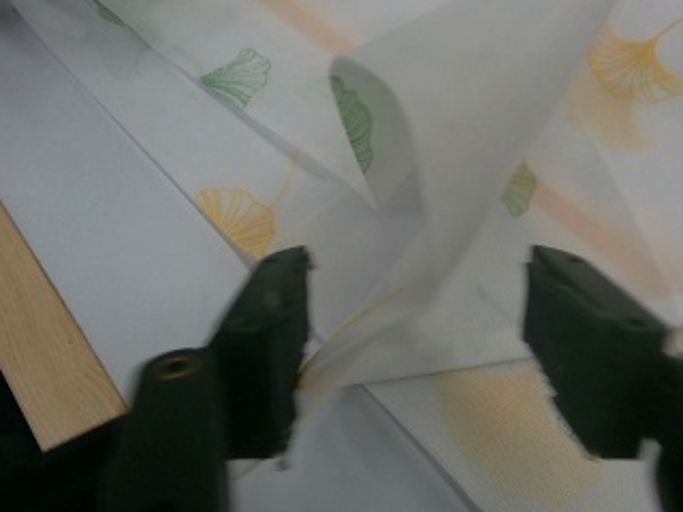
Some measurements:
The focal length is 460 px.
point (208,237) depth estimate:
16.6 centimeters
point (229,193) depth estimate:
17.4 centimeters
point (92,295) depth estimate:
16.0 centimeters
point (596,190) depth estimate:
16.3 centimeters
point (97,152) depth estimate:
19.0 centimeters
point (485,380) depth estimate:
13.5 centimeters
